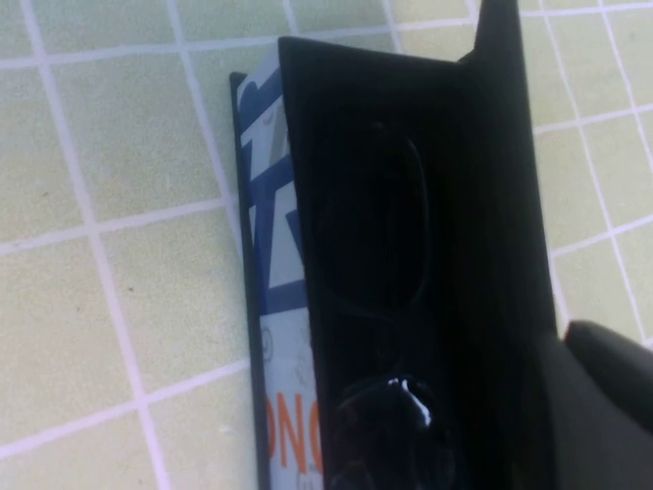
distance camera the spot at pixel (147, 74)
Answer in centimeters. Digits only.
18.4

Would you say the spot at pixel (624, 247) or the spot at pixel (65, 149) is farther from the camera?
spot at pixel (624, 247)

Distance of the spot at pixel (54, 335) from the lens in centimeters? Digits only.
16.1

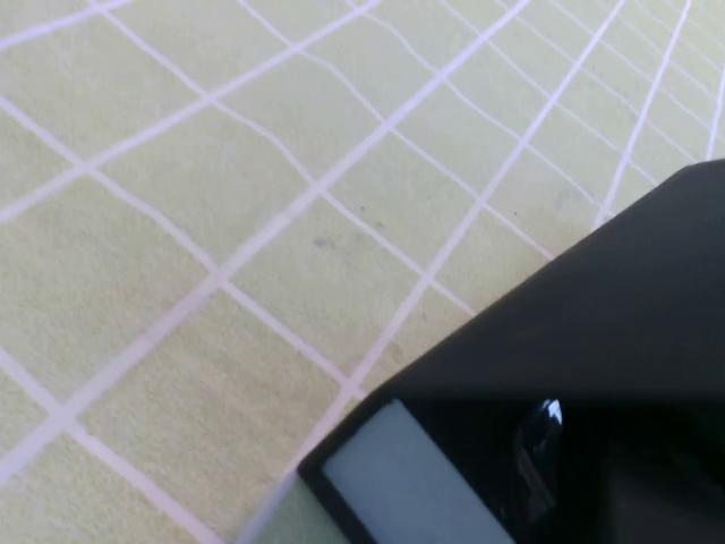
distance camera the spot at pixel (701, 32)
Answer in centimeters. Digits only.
44.0

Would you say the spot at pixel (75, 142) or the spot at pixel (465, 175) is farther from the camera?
spot at pixel (465, 175)

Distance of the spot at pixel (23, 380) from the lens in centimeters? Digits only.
12.3

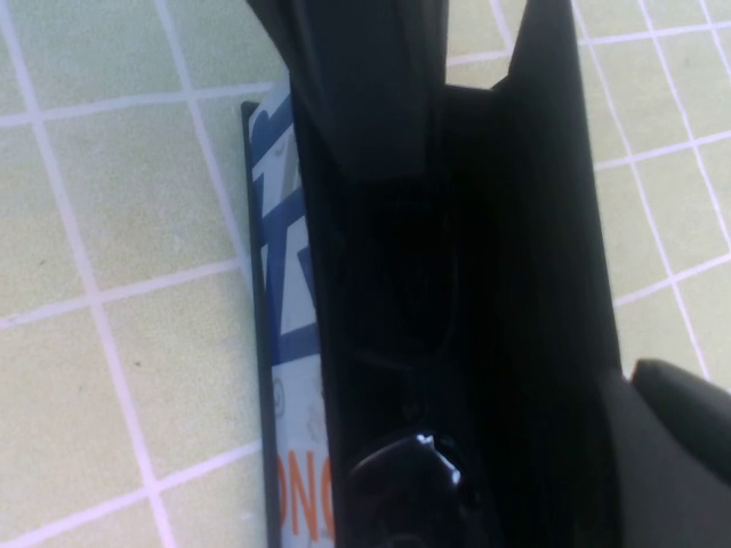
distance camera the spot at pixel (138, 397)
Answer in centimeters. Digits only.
17.2

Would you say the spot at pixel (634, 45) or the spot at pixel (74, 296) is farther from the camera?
spot at pixel (634, 45)

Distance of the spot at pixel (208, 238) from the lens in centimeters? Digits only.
18.8

